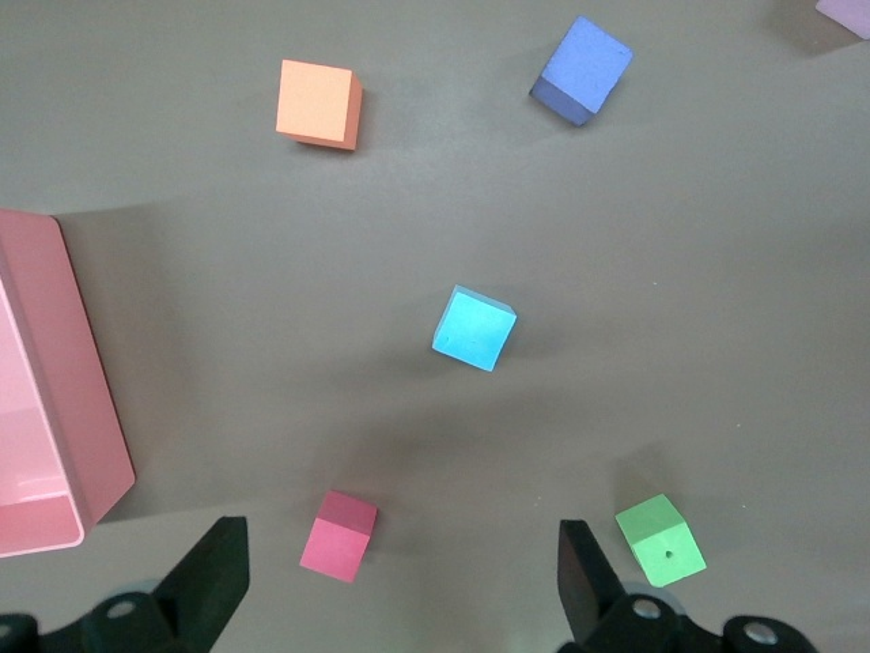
### Would a small rightward shift of the gripper, as seen by the wrist camera, take it away from or toward the small sky-blue foam cube at [476, 325]?
Toward.

### Suppose the image is mirrored across its vertical midline. Is the block at [587, 64] then right or left of centre?
Left.

